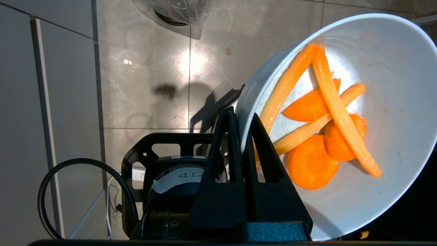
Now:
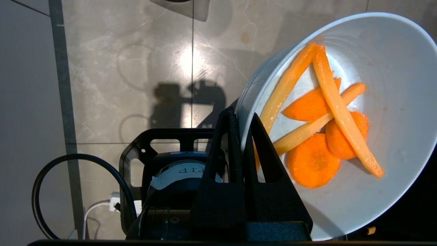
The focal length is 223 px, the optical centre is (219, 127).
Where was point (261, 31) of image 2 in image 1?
[240, 46]
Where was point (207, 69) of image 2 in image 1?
[200, 74]
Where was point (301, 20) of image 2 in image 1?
[271, 38]
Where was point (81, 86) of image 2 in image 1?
[108, 86]
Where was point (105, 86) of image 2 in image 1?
[125, 86]
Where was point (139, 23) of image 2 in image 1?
[151, 41]
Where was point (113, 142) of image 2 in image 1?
[130, 127]
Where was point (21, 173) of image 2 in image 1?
[78, 141]
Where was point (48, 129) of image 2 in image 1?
[90, 115]
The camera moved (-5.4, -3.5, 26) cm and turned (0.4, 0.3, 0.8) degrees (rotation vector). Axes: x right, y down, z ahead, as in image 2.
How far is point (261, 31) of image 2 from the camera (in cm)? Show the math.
Same point in image 1: (240, 46)
Lens distortion: small
Corrected for the turn = (240, 46) rotated by (-0.4, -0.3, -0.8) degrees = (238, 48)
Disparity in x = 238 − 261 = -23 px
Pixels from centre = 238 − 219 = 19 px
Depth = (focal length × move right − pixels from centre × move ahead) ÷ disparity = (223 × (-5.4) − 19 × 26) ÷ (-23) = (-1204.2 − 494) ÷ (-23) = -1698.2 ÷ (-23) = 73.8 cm
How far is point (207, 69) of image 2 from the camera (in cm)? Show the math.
Same point in image 1: (200, 74)
Lens distortion: small
Corrected for the turn = (200, 74) rotated by (-0.4, -0.3, -0.8) degrees = (198, 76)
Disparity in x = 198 − 207 = -9 px, too small to triangulate
Depth ≈ 72.5 cm
